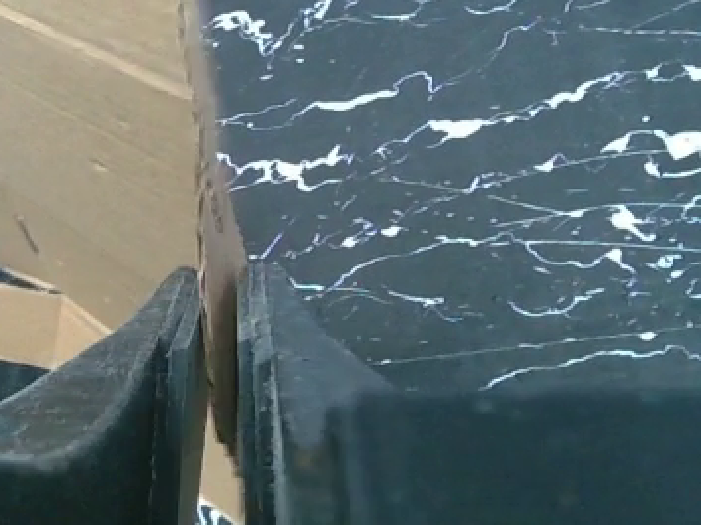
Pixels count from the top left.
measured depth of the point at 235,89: 48.5 centimeters
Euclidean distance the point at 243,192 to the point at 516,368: 18.5 centimeters
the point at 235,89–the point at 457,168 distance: 16.1 centimeters
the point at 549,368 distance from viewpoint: 34.9 centimeters
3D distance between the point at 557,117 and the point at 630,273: 9.3 centimeters
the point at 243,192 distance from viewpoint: 44.8 centimeters
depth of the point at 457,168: 40.8 centimeters
